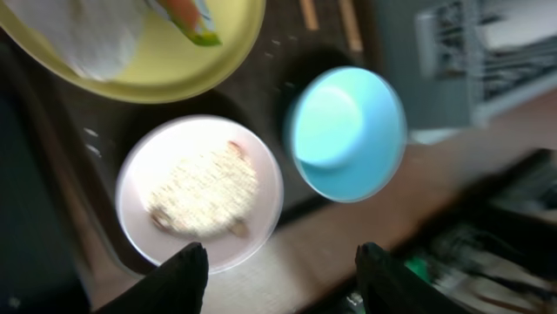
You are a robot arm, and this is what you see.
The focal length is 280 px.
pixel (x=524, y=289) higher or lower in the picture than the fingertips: lower
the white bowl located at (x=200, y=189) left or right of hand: left
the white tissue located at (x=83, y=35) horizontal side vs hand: left
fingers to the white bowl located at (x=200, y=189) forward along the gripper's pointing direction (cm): 13.6
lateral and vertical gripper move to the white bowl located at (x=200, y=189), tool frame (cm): left 6.9 / down 6.0
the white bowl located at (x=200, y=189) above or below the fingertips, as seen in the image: above
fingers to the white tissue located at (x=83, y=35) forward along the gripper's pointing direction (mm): 148
